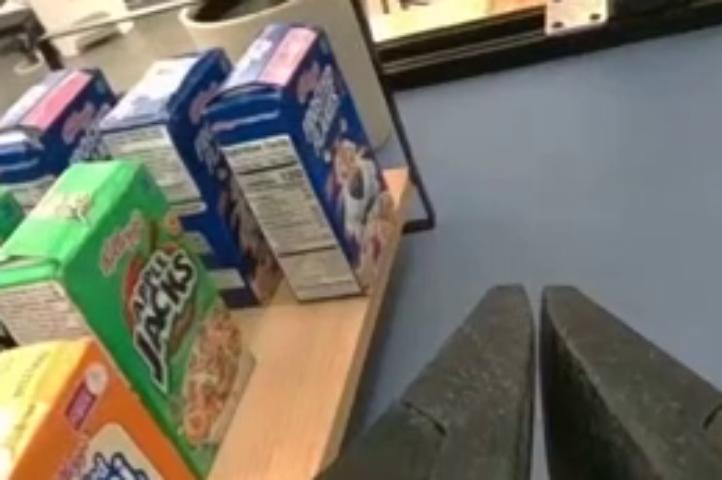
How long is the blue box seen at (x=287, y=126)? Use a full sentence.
Measured end to end, the blue box seen at (x=287, y=126) is approximately 132 millimeters.
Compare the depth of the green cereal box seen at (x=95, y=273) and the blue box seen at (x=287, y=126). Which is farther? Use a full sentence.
Depth comparison of the green cereal box seen at (x=95, y=273) and the blue box seen at (x=287, y=126): the farther is the blue box.
